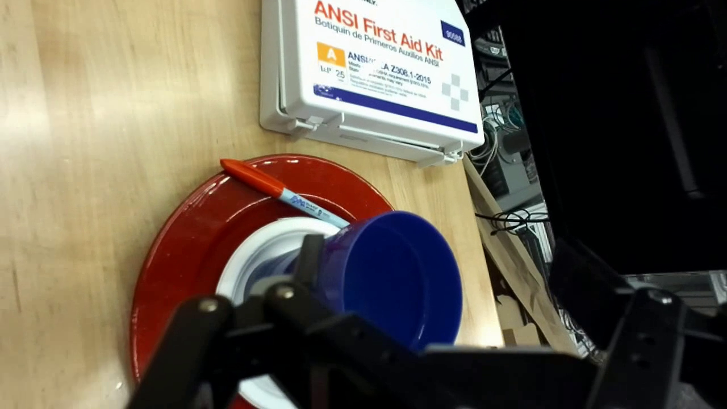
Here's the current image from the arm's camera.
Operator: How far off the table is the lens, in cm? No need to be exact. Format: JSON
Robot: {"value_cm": 32}
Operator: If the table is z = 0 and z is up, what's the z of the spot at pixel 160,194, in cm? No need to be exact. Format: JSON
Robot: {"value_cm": 0}
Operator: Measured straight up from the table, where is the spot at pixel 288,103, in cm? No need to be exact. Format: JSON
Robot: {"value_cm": 5}
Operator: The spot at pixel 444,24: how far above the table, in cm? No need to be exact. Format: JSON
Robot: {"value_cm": 7}
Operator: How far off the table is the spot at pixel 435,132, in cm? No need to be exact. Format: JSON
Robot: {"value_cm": 7}
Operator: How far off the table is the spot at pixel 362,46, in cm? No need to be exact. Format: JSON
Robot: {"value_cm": 7}
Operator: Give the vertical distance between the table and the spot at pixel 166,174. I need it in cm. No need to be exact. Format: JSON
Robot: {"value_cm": 0}
